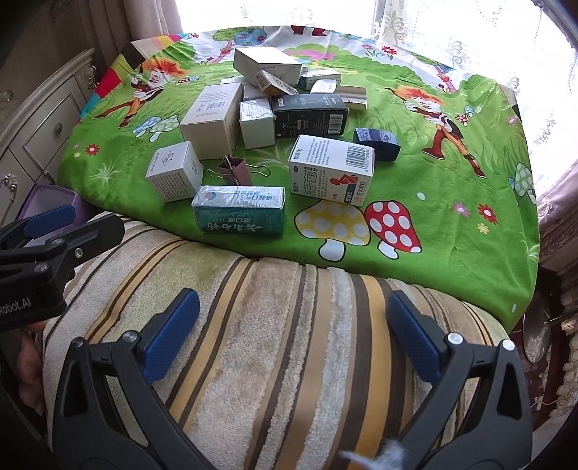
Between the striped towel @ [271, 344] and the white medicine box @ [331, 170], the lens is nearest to the striped towel.
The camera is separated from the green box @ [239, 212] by 15.9 centimetres.
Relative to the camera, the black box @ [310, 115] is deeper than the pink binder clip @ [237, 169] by 3.7 centimetres.
